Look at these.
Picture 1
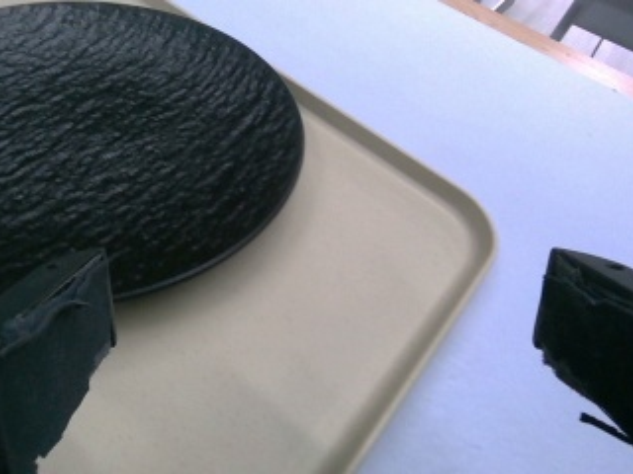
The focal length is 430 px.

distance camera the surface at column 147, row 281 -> 6.0 in
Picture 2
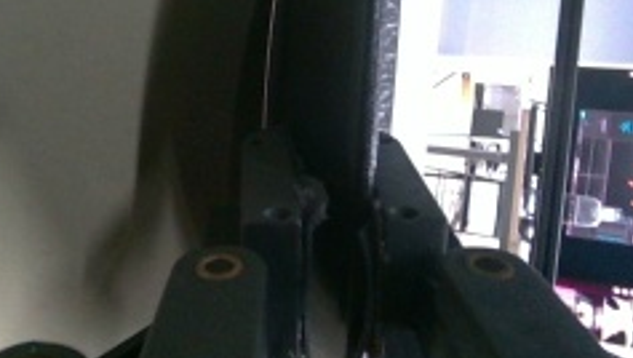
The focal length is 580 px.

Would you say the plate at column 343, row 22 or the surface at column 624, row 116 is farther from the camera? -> The surface at column 624, row 116
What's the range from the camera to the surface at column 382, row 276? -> 3.3 in
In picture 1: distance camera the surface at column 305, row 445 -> 6.1 in
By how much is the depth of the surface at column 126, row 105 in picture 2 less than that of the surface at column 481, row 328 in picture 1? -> 3.3 in
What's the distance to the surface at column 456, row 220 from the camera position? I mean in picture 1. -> 9.3 in
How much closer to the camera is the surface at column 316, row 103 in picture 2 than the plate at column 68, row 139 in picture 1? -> 3.7 in
